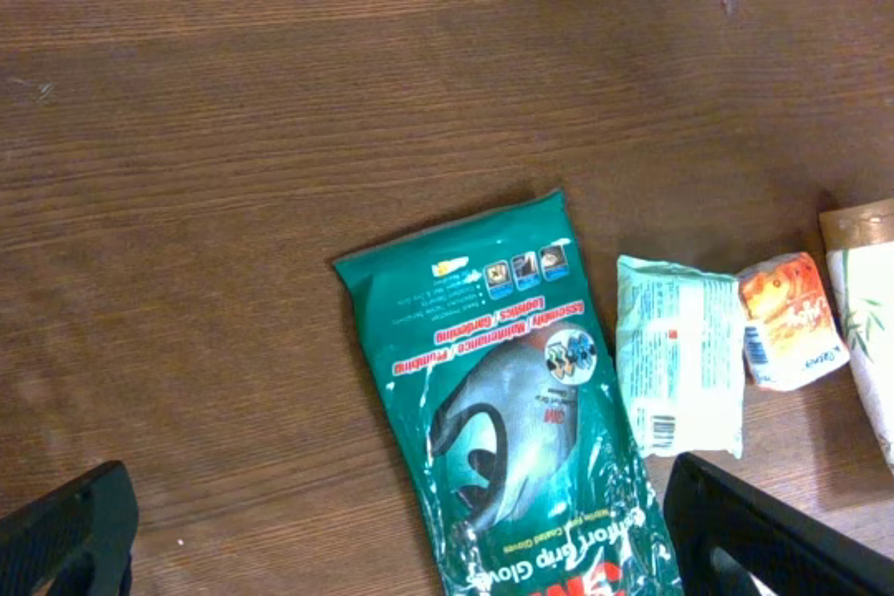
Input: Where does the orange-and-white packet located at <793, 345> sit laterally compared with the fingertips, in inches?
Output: It's 9.4 in to the right.
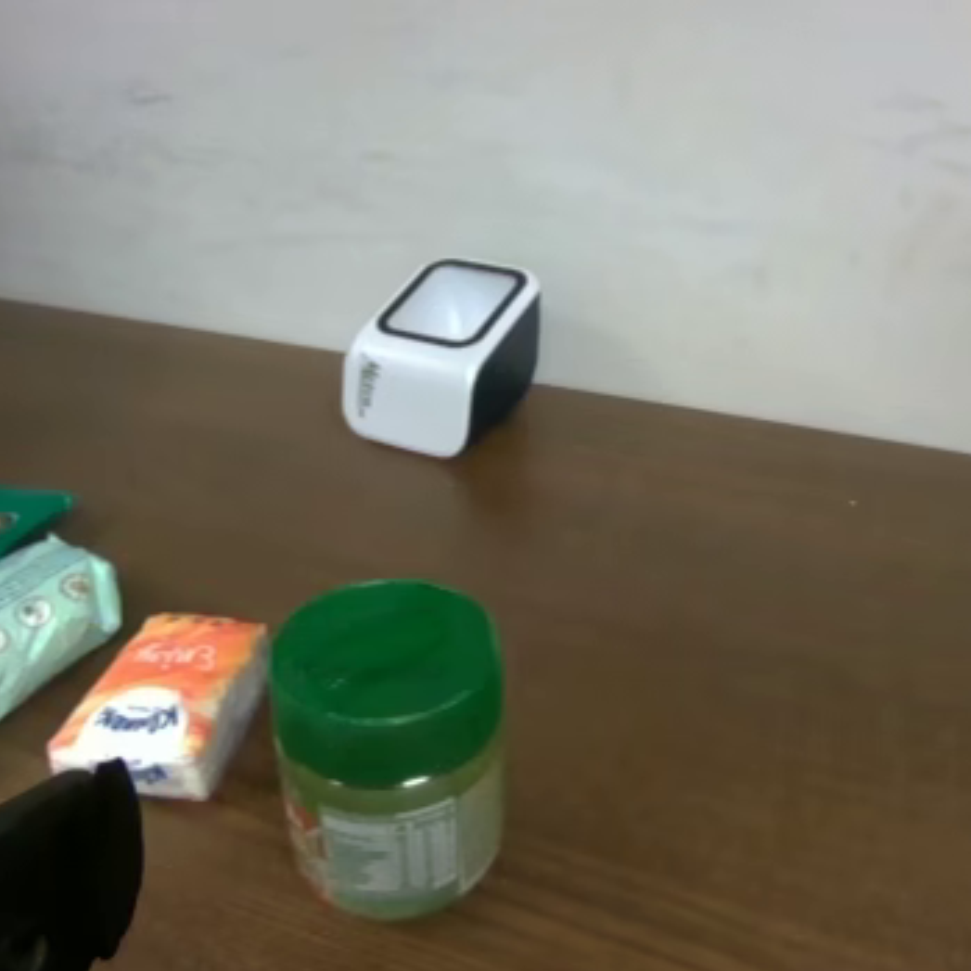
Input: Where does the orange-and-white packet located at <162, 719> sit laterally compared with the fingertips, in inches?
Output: It's 5.5 in to the left.
